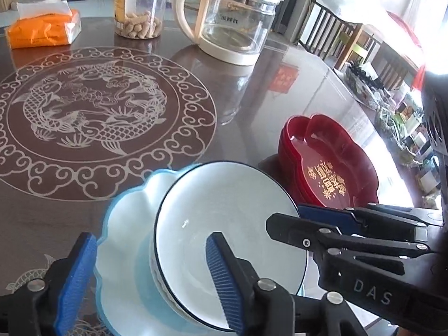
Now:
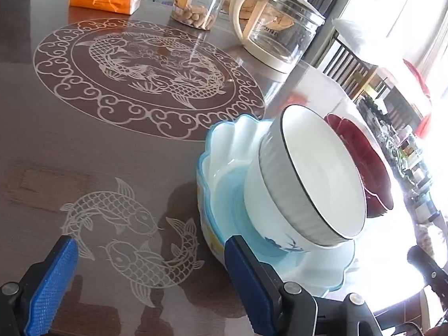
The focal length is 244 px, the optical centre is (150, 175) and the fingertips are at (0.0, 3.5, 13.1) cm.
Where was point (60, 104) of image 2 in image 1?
out of view
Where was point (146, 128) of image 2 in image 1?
[73, 193]
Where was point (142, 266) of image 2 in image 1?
[73, 332]
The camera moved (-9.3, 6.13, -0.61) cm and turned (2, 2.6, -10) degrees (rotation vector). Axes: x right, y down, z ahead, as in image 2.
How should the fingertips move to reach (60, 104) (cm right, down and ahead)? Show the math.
In image 1: out of view, so can't triangulate
Depth ≈ 24.2 cm
Right of the camera ≈ -9.7 cm
Down from the camera ≈ -7.7 cm
Offset = (right, down, depth) − fingertips = (-9.7, -7.7, 24.2) − (0.0, 3.5, 13.1) = (-9.7, -11.2, 11.1) cm
Is that point where the fingertips would close? no
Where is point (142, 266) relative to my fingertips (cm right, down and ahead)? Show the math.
In image 1: (73, 332)
Lens distortion: too large to triangulate
Depth ≈ 17.1 cm
Right of the camera ≈ -0.6 cm
Down from the camera ≈ 6.7 cm
Offset = (right, down, depth) − fingertips = (-0.6, 6.7, 17.1) − (0.0, 3.5, 13.1) = (-0.6, 3.2, 4.0) cm
Is that point where the fingertips would close? no
